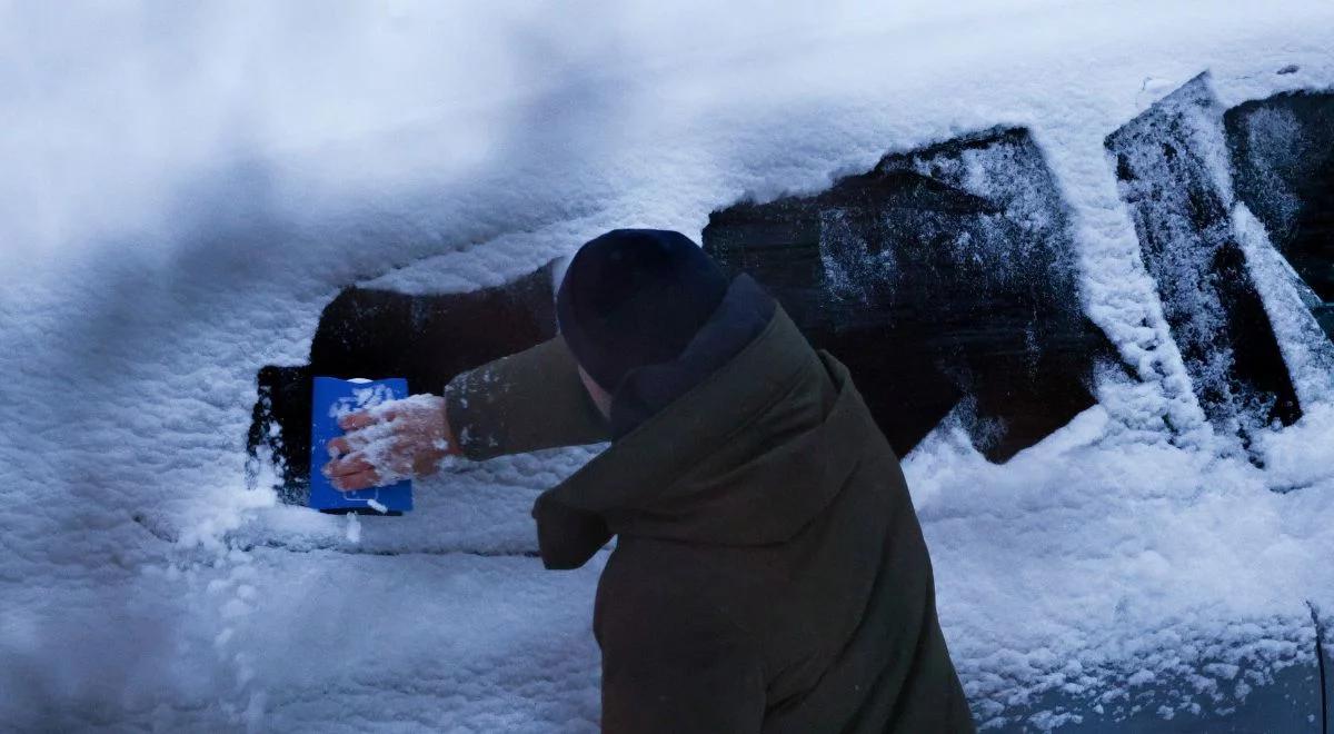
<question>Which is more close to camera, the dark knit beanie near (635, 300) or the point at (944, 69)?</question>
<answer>The dark knit beanie near (635, 300)</answer>
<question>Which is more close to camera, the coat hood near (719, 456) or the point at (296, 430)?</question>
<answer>The coat hood near (719, 456)</answer>
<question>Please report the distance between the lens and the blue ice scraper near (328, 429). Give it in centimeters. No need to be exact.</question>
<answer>182 centimeters</answer>
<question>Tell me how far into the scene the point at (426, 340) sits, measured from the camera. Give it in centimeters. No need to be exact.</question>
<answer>191 centimeters</answer>
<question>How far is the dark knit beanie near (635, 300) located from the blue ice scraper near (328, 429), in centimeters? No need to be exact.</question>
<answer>56 centimeters</answer>
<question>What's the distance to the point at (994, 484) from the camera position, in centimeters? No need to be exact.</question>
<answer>199 centimeters</answer>
